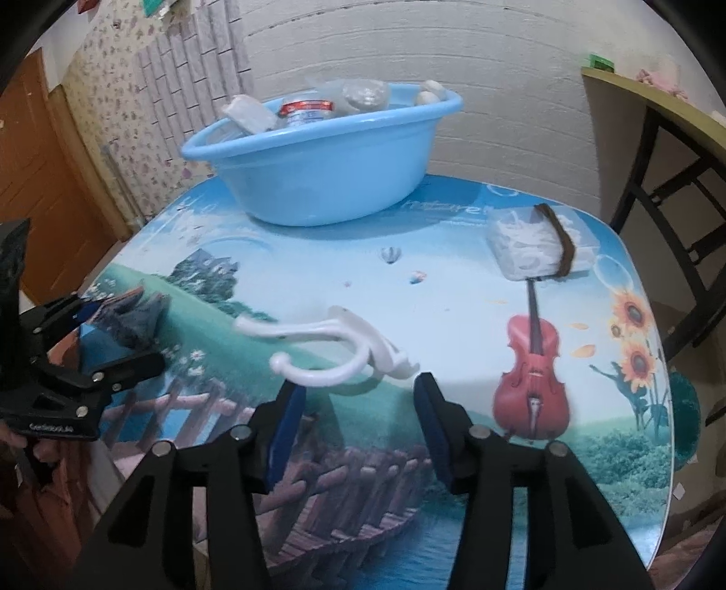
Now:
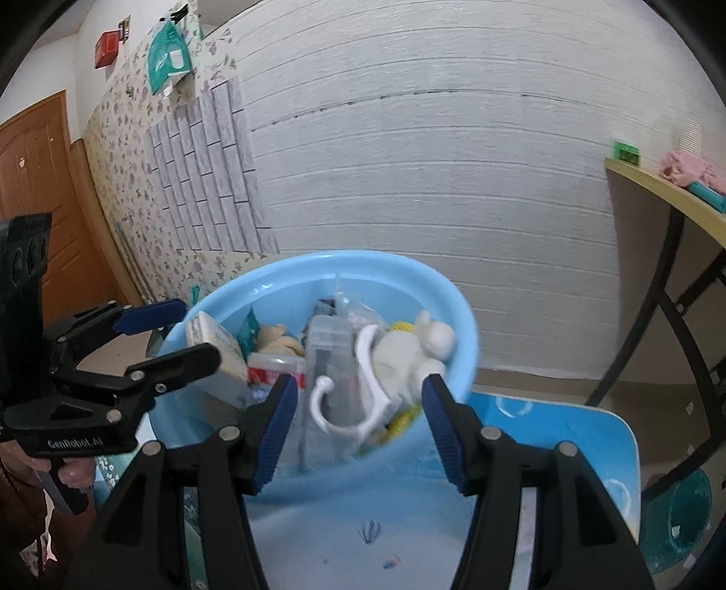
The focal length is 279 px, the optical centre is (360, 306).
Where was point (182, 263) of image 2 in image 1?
[170, 174]
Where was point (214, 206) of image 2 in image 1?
[206, 109]
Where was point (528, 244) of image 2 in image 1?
[507, 129]
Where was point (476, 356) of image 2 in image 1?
[457, 102]
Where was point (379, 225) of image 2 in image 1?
hidden
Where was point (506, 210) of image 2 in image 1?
[486, 98]
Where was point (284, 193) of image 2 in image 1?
[278, 87]
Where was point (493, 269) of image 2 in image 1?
[475, 150]
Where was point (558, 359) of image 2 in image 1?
hidden
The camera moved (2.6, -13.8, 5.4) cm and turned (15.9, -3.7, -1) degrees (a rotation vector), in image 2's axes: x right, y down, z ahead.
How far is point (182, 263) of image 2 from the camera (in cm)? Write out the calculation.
In image 1: (170, 174)
Lens distortion: too large to triangulate
Estimated depth ≈ 114.1 cm
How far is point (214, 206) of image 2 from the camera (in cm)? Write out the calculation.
In image 1: (206, 109)
Lens distortion: too large to triangulate
Estimated depth ≈ 84.8 cm
